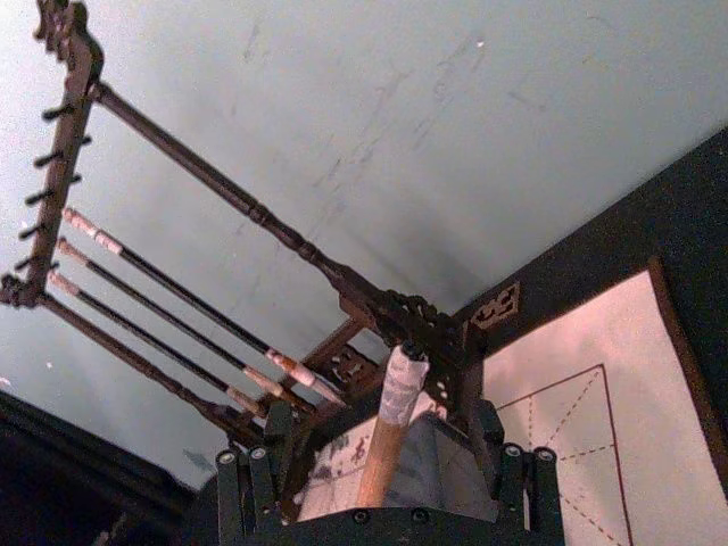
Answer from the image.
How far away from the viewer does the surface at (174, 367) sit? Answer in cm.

68.1

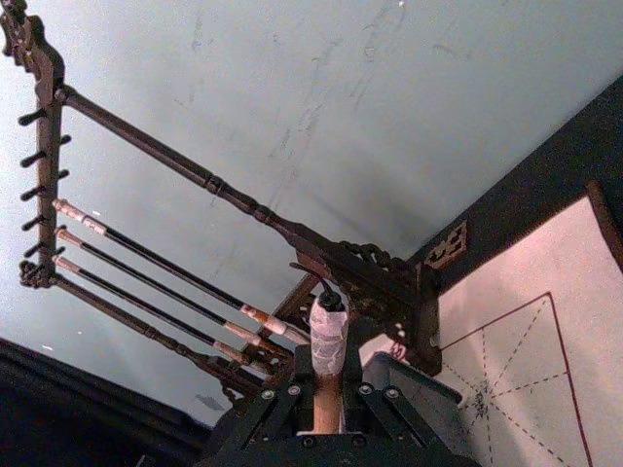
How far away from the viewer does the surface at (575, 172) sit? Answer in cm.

24.8

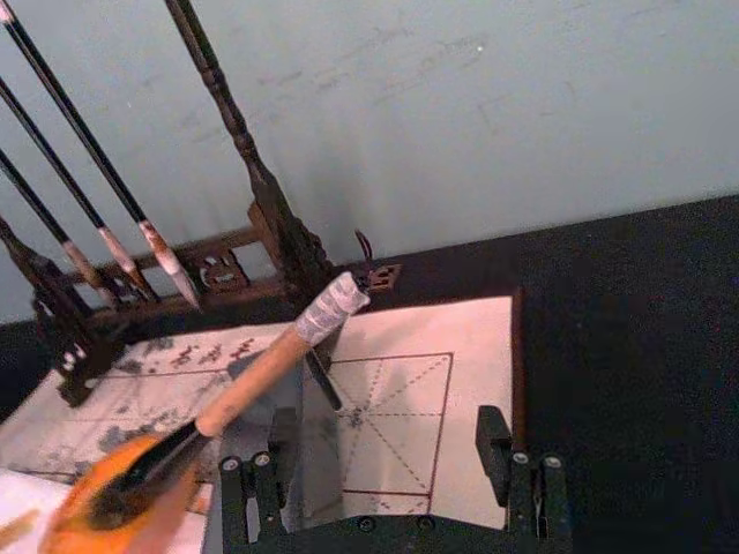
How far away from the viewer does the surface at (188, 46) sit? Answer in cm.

25.8

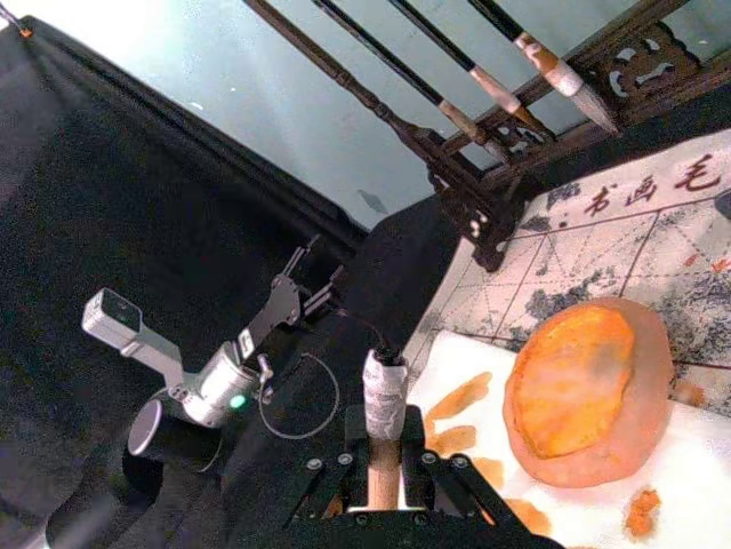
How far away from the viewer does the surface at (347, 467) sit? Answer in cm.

14.4

